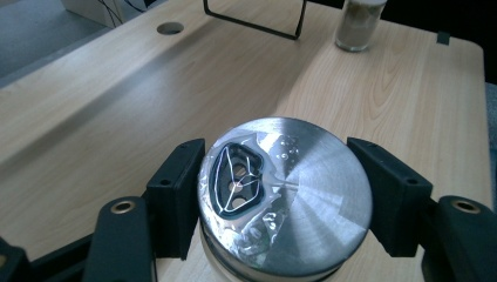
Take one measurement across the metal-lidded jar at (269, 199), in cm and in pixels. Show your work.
Physical size ≈ 5.3 cm
Edge pixels: (198, 199), (372, 199)
Size in pixels = 372 − 198 = 174 px
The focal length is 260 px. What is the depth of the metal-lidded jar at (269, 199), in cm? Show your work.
Depth = focal length × physical size / size in pixels = 260 × 5.3 / 174 = 7.9 cm
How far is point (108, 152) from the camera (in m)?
0.395
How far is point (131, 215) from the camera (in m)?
0.064
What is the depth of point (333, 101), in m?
0.484
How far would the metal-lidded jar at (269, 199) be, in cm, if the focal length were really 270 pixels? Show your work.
Depth = focal length × physical size / size in pixels = 270 × 5.3 / 174 = 8.2 cm
